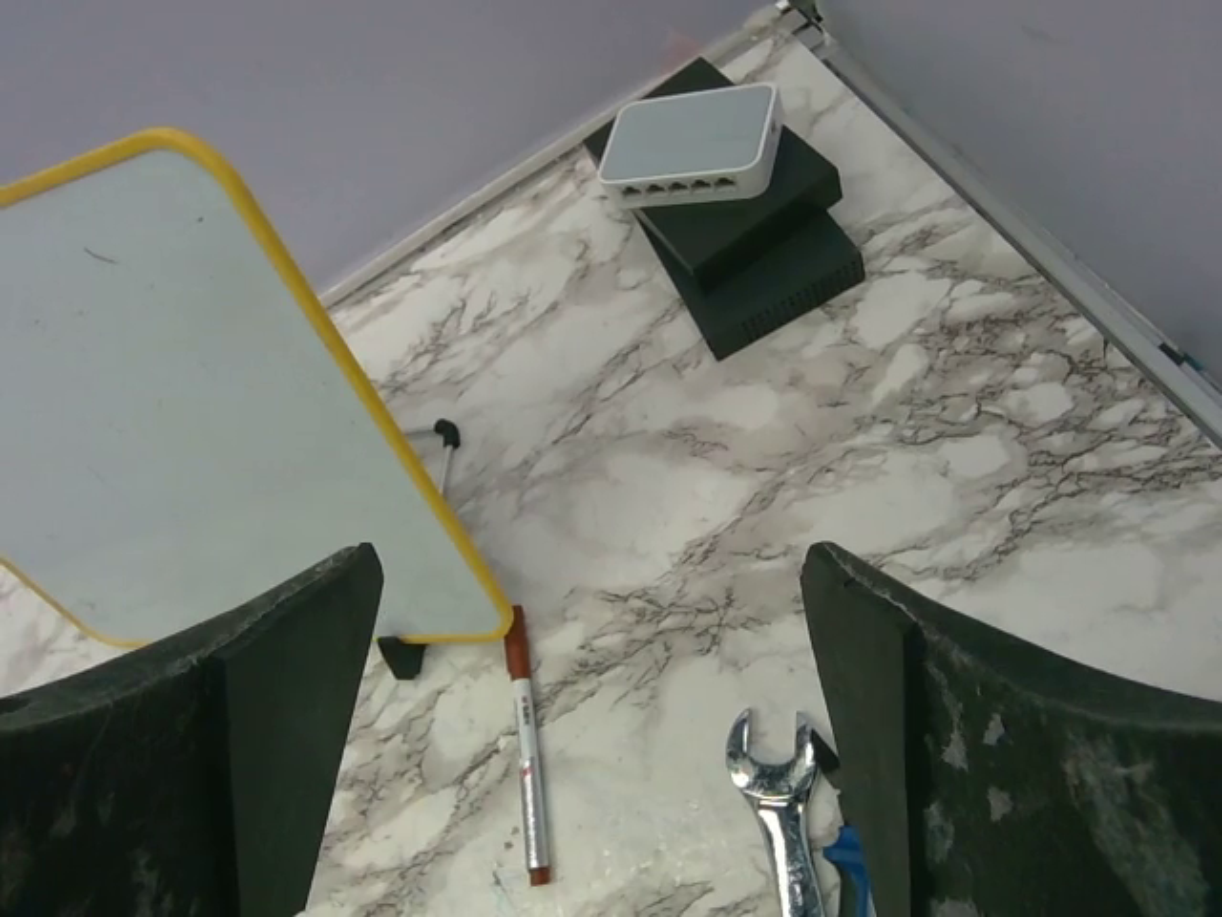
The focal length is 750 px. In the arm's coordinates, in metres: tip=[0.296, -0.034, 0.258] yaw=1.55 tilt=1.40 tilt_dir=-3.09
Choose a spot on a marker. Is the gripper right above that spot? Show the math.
Marker: pixel (516, 640)
Going straight down, the gripper lands at: (807, 743)
Gap right in the image ≈ -0.151 m
Gap up in the image ≈ 0.065 m
Image right, in the arm's axes = (cos(yaw), sin(yaw)) = (cos(1.55), sin(1.55)) = (0.021, 1.000)
Image up, in the arm's axes = (-sin(yaw), cos(yaw)) = (-1.000, 0.021)
Move = gap right * image right + gap up * image up = -0.151 * (0.021, 1.000) + 0.065 * (-1.000, 0.021) = (-0.068, -0.150) m
Target = tip + move = (0.296, -0.034) + (-0.068, -0.150) = (0.228, -0.184) m
Length of the move = sqrt((-0.068)^2 + (-0.150)^2) = 0.165 m
Lined up (within 0.02 m)? 0.165 >= 0.02, so no
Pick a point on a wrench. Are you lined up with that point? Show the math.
Wrench: pixel (774, 788)
Going straight down, the gripper lands at: (807, 743)
Gap right in the image ≈ -0.018 m
Gap up in the image ≈ -0.018 m
Image right, in the arm's axes = (cos(yaw), sin(yaw)) = (cos(1.55), sin(1.55)) = (0.021, 1.000)
Image up, in the arm's axes = (-sin(yaw), cos(yaw)) = (-1.000, 0.021)
Move = gap right * image right + gap up * image up = -0.018 * (0.021, 1.000) + (-0.018) * (-1.000, 0.021) = (0.018, -0.018) m
Target = tip + move = (0.296, -0.034) + (0.018, -0.018) = (0.314, -0.052) m
Length of the move = sqrt(0.018^2 + (-0.018)^2) = 0.025 m
Lined up (within 0.02 m)? 0.025 >= 0.02, so no
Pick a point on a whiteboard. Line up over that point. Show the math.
Whiteboard: pixel (201, 440)
Going straight down, the gripper lands at: (807, 743)
Gap right in the image ≈ -0.234 m
Gap up in the image ≈ 0.127 m
Image right, in the arm's axes = (cos(yaw), sin(yaw)) = (cos(1.55), sin(1.55)) = (0.021, 1.000)
Image up, in the arm's axes = (-sin(yaw), cos(yaw)) = (-1.000, 0.021)
Move = gap right * image right + gap up * image up = -0.234 * (0.021, 1.000) + 0.127 * (-1.000, 0.021) = (-0.132, -0.231) m
Target = tip + move = (0.296, -0.034) + (-0.132, -0.231) = (0.164, -0.265) m
Length of the move = sqrt((-0.132)^2 + (-0.231)^2) = 0.266 m
Lined up before the move (within 0.02 m)? 0.266 >= 0.02, so no
